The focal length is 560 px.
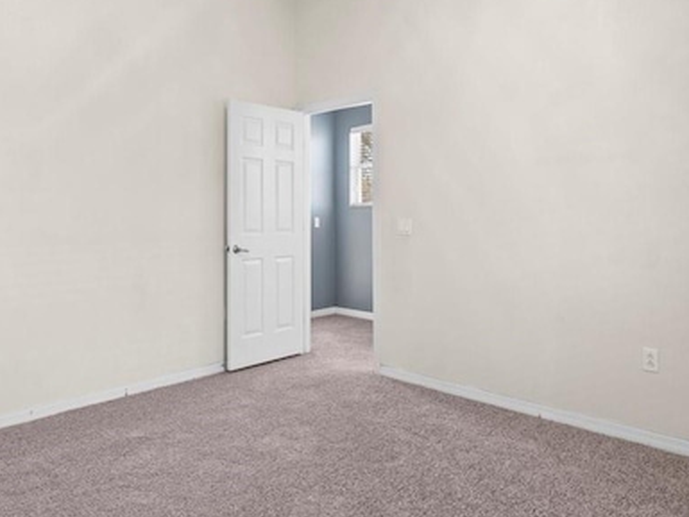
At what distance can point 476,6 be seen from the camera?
3504 millimetres

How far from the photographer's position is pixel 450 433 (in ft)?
10.3

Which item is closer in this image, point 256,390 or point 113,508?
point 113,508

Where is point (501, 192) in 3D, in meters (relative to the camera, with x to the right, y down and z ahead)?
(0.97, -0.42, 3.51)

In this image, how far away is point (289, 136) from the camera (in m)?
4.52

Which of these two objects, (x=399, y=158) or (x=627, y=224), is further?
(x=399, y=158)

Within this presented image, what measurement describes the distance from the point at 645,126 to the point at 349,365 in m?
2.63

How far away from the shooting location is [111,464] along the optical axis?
2.71 m

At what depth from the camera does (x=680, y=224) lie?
2873 millimetres

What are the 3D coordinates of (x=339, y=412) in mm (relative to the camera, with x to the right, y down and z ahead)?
(-43, 906, 3457)

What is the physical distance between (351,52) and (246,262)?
1.82 metres

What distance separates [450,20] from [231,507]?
10.2 feet

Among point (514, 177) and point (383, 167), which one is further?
point (383, 167)

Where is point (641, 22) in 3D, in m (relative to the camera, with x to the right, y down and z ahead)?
(1.53, -1.23, 2.88)

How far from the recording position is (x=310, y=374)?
166 inches

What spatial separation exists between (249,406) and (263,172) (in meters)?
1.80

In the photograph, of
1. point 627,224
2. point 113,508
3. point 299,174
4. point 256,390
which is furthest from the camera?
point 299,174

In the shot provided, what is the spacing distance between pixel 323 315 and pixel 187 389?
276 centimetres

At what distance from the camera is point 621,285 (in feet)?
10.1

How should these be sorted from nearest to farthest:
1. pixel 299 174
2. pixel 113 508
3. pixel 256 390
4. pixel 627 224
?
1. pixel 113 508
2. pixel 627 224
3. pixel 256 390
4. pixel 299 174

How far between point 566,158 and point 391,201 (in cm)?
128

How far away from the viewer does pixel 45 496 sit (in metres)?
2.40

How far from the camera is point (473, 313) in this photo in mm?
3704
